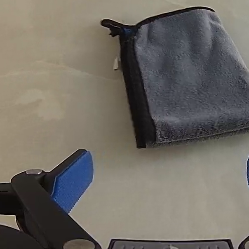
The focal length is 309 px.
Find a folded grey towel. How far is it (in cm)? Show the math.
Location: (195, 76)
Endpoints: (126, 90), (241, 57)
Apparent size = sqrt((241 - 126)^2 + (90 - 57)^2) = 120 px
True size ≈ 14.3 cm
Depth = focal length * true size / apparent size = 309 * 14.3 / 120 = 36.8 cm
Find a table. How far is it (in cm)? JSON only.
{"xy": [3, 53], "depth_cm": 38.9}
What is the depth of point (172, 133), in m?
0.29
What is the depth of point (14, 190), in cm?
7.8
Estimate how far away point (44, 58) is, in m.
0.39
